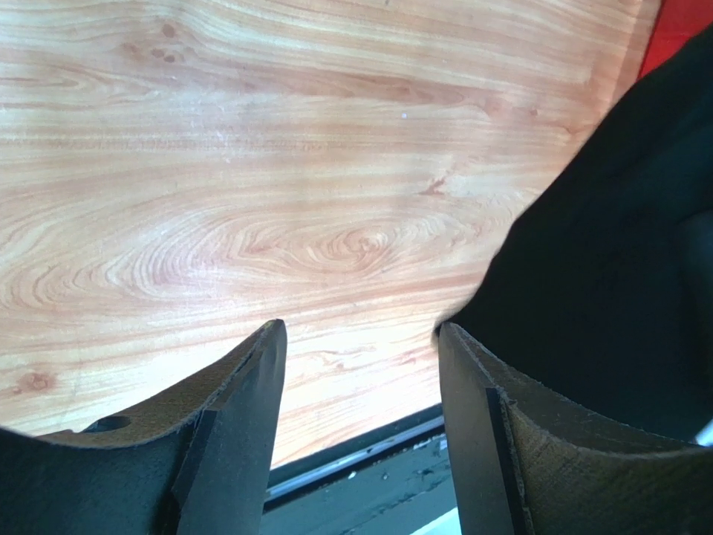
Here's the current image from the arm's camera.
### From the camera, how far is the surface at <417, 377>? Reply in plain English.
Close to 41.1 centimeters.

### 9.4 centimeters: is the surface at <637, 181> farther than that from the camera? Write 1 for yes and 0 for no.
1

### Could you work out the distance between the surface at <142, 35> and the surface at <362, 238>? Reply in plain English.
That's roughly 16.8 centimeters.

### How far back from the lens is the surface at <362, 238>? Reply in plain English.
Looks like 32.1 centimeters.

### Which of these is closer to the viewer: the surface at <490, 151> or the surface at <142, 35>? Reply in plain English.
The closer one is the surface at <142, 35>.

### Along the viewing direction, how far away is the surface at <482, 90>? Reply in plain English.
33.7 centimeters, roughly.

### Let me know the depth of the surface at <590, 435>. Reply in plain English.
The camera is 6.7 centimeters from the surface at <590, 435>.

